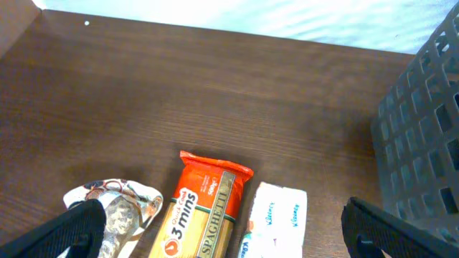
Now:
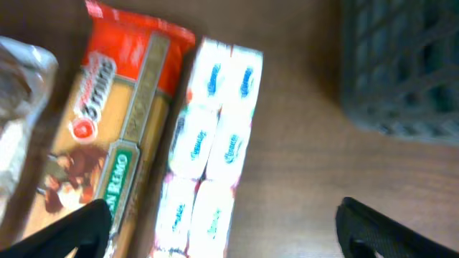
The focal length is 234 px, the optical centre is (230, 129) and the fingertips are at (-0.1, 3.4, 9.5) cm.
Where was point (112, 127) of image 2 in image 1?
[192, 246]
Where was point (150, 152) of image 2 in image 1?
out of view
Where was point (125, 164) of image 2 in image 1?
out of view
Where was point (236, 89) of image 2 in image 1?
[288, 221]
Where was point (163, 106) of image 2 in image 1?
[229, 227]
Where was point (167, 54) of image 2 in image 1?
[233, 186]
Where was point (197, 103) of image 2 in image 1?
[258, 232]
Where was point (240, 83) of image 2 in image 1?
[291, 217]
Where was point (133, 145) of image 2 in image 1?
out of view
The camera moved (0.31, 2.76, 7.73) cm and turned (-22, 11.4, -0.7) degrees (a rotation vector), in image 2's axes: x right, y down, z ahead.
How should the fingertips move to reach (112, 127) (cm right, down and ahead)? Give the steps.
Match in image 1: (192, 246)
Lens distortion: small
With the camera's turn undone = (192, 246) rotated by (22, -11.4, 0.7) degrees = (147, 150)
Disparity in x = 147 - 112 = 35 px
Pixels from centre = 147 - 230 = -83 px
Depth = (focal length · move right - pixels from centre · move ahead) / disparity = (234 · 0.31 - (-83) · 7.73) / 35 = (72.54 - (-641.59)) / 35 = 714.13 / 35 = 20.4 cm
Right of the camera = (x - centre x) · depth / focal length = (112 - 230) · 20.4 / 234 = -10.3 cm
Down from the camera = (y - centre y) · depth / focal length = (127 - 129) · 20.4 / 234 = -0.2 cm
Offset = (right, down, depth) - fingertips = (-10.3, -0.2, 20.4) - (-0.1, 3.4, 9.5) = (-10.2, -3.6, 10.9) cm
Between the fingers? no
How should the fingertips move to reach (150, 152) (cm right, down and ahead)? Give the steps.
Match in image 1: out of view, so can't triangulate
Depth ≈ 21.3 cm
Right of the camera = (x - centre x) · depth / focal length = (150 - 230) · 21.3 / 234 = -7.3 cm
Down from the camera = (y - centre y) · depth / focal length = (152 - 129) · 21.3 / 234 = 2.1 cm
Offset = (right, down, depth) - fingertips = (-7.3, 2.1, 21.3) - (-0.1, 3.4, 9.5) = (-7.2, -1.3, 11.8) cm
Between the fingers? no
